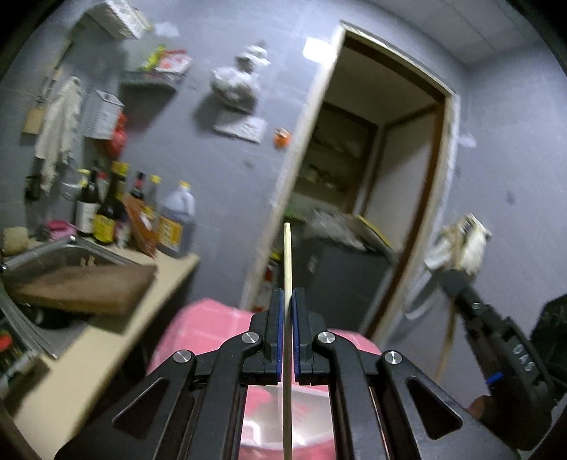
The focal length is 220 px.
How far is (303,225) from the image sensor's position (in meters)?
2.086

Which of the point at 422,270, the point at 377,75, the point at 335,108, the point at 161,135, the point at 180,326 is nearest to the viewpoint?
the point at 180,326

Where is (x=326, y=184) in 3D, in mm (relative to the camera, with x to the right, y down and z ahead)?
(425, -455, 2110)

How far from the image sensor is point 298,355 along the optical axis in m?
0.071

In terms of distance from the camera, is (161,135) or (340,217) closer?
(161,135)

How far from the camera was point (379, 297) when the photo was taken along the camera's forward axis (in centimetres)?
132.7

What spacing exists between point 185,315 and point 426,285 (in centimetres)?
103.7

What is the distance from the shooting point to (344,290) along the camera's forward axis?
1282 mm

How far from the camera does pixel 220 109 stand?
2.289ft

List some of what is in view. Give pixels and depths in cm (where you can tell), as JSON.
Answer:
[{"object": "steel sink", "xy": [53, 255]}, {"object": "pink plastic bin", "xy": [209, 326], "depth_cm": 40.1}, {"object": "brown wooden chopping board", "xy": [81, 287]}, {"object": "thin pale wooden chopstick", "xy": [287, 262]}, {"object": "open doorway", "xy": [387, 170], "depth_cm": 171.2}]

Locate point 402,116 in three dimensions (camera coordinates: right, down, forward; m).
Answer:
(1.084, -1.052, 1.584)

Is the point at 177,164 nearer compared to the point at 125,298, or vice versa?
the point at 125,298

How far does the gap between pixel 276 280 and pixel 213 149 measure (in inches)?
53.39

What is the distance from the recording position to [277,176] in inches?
30.41

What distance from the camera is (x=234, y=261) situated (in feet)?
2.655

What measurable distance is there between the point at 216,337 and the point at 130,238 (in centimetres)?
52.0

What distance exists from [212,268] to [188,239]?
158 millimetres

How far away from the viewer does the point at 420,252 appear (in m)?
0.900
